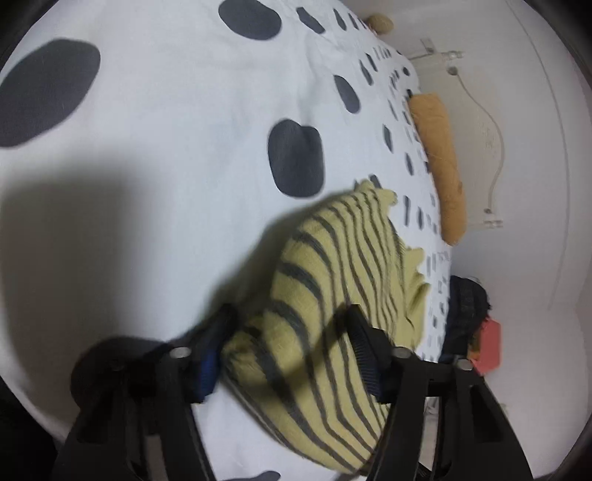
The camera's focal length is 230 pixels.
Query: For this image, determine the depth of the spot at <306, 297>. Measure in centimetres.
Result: 10.1 cm, roughly.
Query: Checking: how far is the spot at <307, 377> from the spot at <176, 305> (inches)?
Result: Estimated: 2.7 in.
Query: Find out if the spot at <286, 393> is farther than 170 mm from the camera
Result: No
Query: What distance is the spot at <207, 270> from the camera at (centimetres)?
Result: Roughly 10.5 cm.
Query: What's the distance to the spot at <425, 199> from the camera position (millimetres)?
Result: The depth is 640 mm.
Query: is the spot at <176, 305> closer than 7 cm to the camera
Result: No
